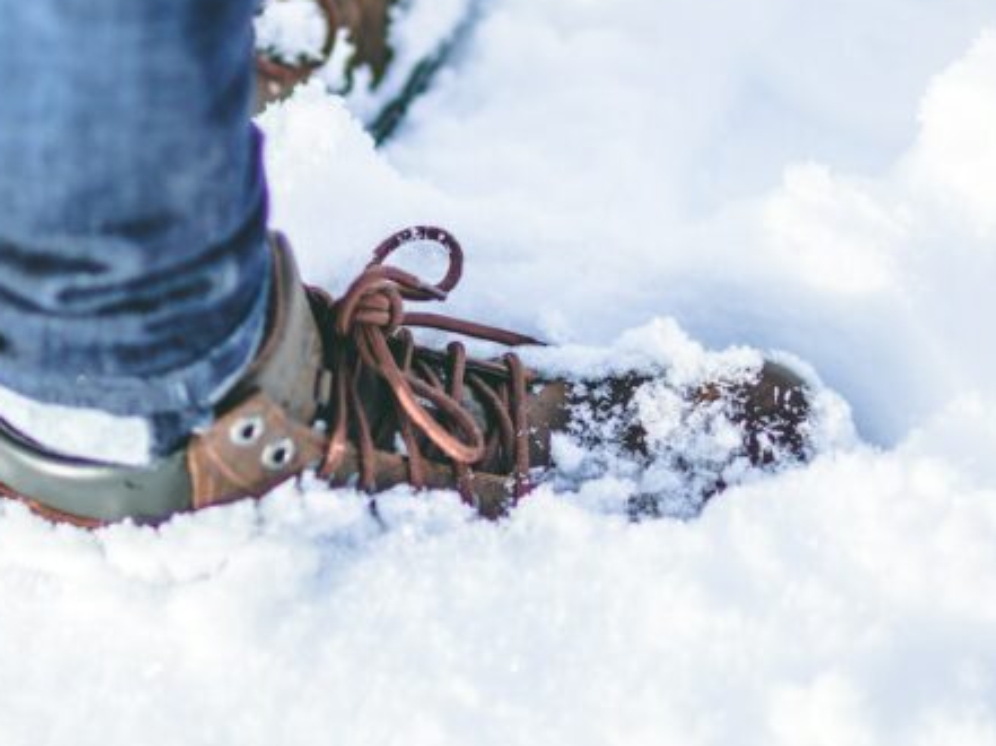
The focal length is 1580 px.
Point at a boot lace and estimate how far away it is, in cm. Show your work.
Pixel: (418, 376)
Endpoints: (360, 272), (513, 493)
Size in pixels = √((513 - 360)² + (493 - 272)²) = 269 px
Physical size ≈ 8.9 cm
Distance from the camera = focal length · physical size / size in pixels = 1580 · 8.9 / 269 = 52.3 cm
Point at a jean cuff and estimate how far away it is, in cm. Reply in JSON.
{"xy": [136, 392], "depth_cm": 42.6}
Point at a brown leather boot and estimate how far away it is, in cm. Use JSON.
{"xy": [398, 414], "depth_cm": 52.2}
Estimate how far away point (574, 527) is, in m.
0.518
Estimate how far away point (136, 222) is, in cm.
38.2
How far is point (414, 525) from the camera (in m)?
0.519
